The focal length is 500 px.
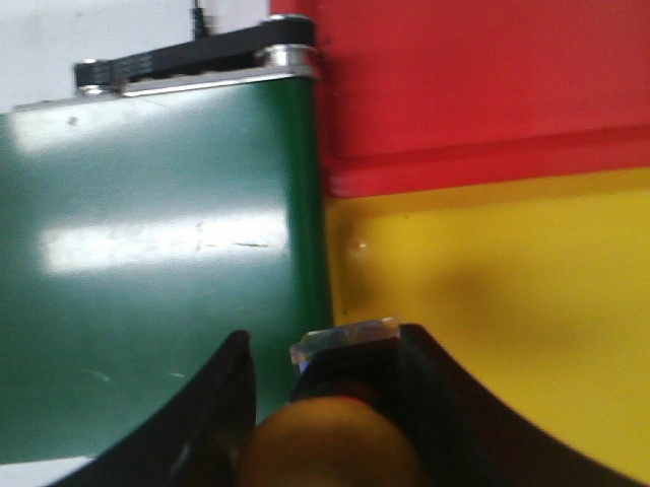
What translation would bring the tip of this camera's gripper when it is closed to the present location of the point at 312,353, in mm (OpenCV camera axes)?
(-5, -3, 2)

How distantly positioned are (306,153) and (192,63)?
0.065 meters

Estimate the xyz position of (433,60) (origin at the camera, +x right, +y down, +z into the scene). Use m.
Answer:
(0.058, -0.095, 0.276)

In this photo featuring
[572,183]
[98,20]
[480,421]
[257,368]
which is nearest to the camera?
[480,421]

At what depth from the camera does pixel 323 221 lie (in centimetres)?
22.1

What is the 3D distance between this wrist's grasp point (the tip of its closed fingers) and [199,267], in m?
0.114

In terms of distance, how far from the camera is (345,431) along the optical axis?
3.29 inches

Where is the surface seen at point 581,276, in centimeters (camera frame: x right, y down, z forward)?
(13.7, 2.4, 27.2)

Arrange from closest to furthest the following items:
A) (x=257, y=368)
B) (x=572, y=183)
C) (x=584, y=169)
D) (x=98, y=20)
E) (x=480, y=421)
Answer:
(x=480, y=421) < (x=257, y=368) < (x=584, y=169) < (x=572, y=183) < (x=98, y=20)

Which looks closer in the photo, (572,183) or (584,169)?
(584,169)

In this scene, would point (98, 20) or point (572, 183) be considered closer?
point (572, 183)

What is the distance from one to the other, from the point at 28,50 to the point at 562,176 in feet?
0.993

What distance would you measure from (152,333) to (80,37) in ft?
0.613

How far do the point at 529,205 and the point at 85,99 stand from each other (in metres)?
0.226

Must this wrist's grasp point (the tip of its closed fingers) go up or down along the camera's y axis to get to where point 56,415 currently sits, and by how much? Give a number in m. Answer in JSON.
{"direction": "down", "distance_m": 0.048}

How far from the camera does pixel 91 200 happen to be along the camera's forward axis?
217mm

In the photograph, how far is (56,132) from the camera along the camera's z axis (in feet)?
0.715

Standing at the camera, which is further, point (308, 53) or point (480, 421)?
point (308, 53)

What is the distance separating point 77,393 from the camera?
0.717 feet

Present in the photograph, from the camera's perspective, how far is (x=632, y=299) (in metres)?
0.270

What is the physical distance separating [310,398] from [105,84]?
0.656 feet

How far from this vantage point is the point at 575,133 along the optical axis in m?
0.267

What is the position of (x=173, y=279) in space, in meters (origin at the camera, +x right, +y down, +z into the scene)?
(-0.067, 0.020, 0.216)

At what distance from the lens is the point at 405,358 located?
104 mm

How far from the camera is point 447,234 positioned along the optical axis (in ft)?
0.904

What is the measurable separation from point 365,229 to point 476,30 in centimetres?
12.5

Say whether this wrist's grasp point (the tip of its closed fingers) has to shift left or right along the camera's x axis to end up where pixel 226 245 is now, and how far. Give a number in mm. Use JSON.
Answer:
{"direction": "left", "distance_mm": 44}
